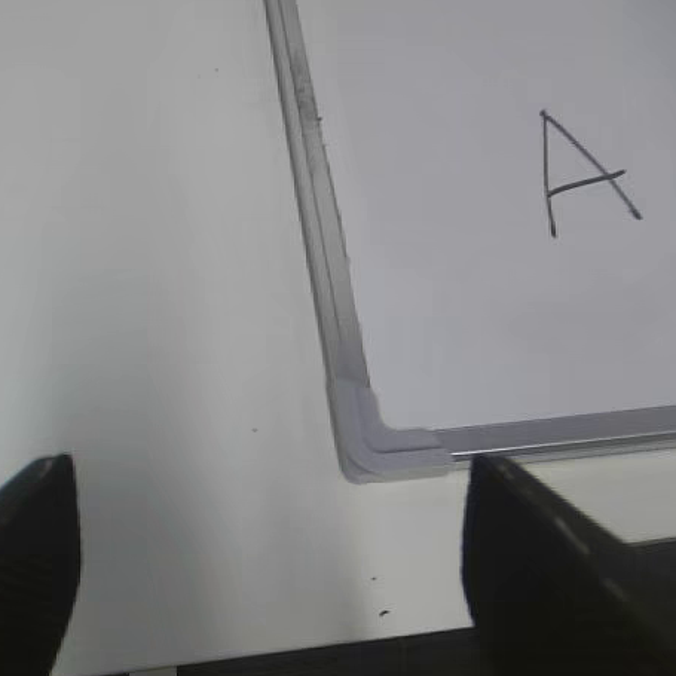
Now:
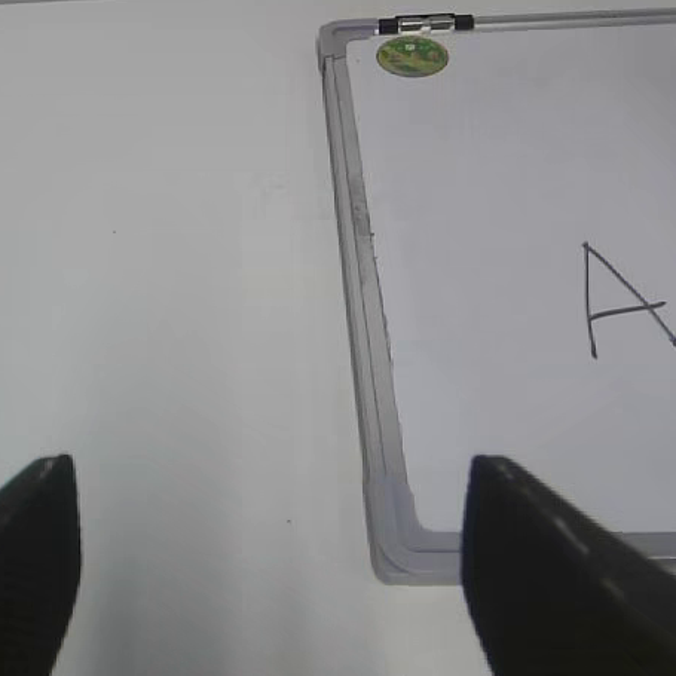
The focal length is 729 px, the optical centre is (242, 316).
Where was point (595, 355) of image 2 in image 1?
[554, 234]
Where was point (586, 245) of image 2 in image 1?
[543, 114]
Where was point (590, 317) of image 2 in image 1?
[549, 193]
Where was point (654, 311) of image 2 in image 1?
[614, 181]
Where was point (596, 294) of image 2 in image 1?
[555, 168]
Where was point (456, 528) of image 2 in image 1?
[420, 424]
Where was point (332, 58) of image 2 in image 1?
out of view
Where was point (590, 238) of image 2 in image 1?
[547, 106]
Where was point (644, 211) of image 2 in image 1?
[602, 70]
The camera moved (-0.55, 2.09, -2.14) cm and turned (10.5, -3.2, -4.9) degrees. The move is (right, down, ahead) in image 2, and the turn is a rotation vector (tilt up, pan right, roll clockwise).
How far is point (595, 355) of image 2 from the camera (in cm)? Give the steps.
Match in image 1: (554, 234)
Lens distortion: small
Without the rotation = (554, 234) rotated by (-10.5, 3.2, 4.9) degrees = (604, 397)
Disparity in y = 397 - 355 = 42 px
Pixels from centre = 397 - 316 = 81 px
Depth = (focal length * move down - pixels from centre * move ahead) / disparity = (729 * 2.09 - 81 * (-2.14)) / 42 = (1523.61 - (-173.34)) / 42 = 1696.95 / 42 = 40.4 cm
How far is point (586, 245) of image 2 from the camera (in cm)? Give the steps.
Match in image 1: (543, 114)
Lens distortion: small
Without the rotation = (543, 114) rotated by (-10.5, 3.2, 4.9) degrees = (592, 277)
Disparity in y = 277 - 245 = 32 px
Pixels from centre = 277 - 316 = -39 px
Depth = (focal length * move down - pixels from centre * move ahead) / disparity = (729 * 2.09 - (-39) * (-2.14)) / 32 = (1523.61 - 83.46) / 32 = 1440.15 / 32 = 45.0 cm
